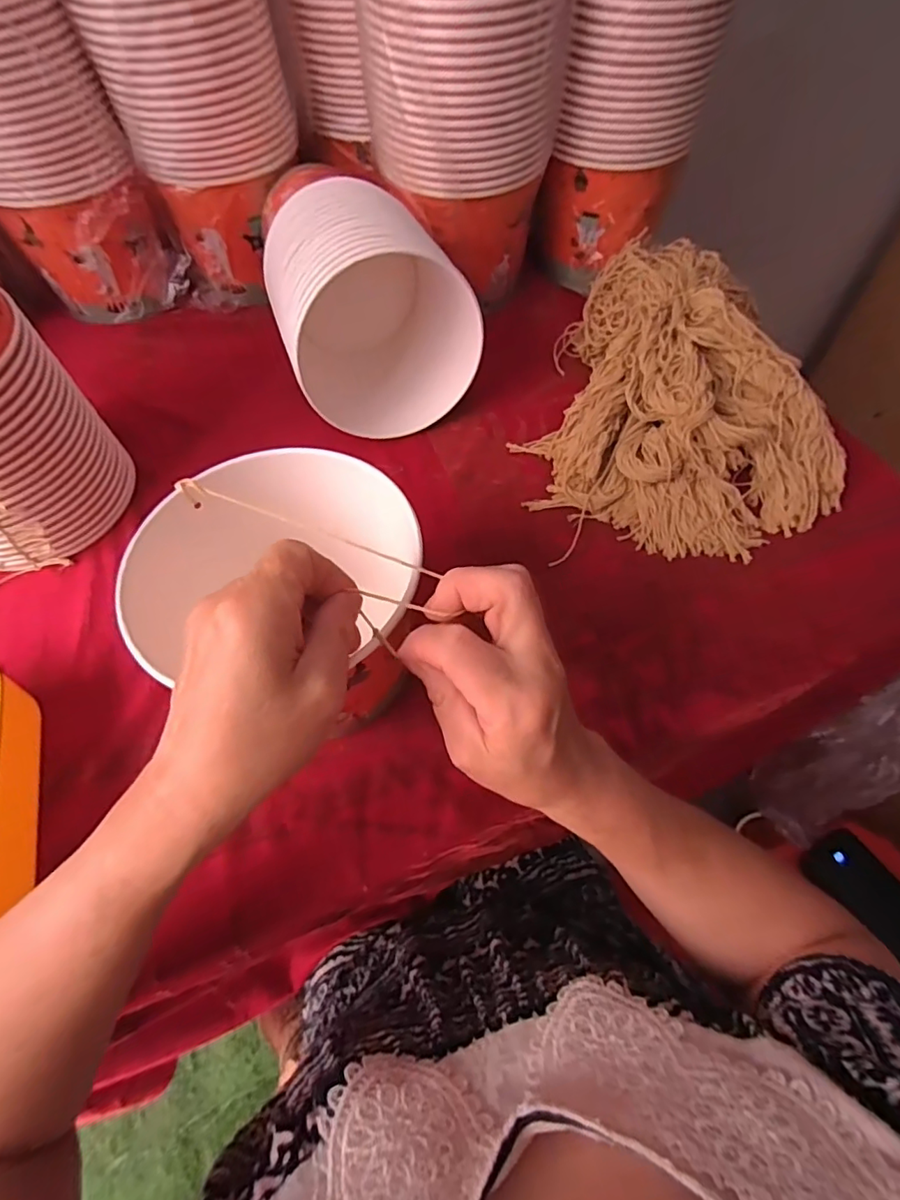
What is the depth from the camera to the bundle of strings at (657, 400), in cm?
49.1
